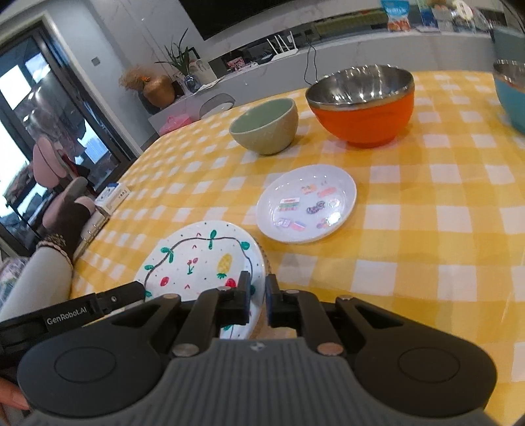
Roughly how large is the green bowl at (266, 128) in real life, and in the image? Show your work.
Actual span ≈ 8.7 cm
Edge pixels: (237, 143), (298, 114)
Span in pixels = √((298 − 237)² + (143 − 114)²) = 68 px
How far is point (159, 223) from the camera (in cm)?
34.2
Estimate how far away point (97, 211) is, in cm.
48.6
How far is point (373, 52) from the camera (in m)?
1.117
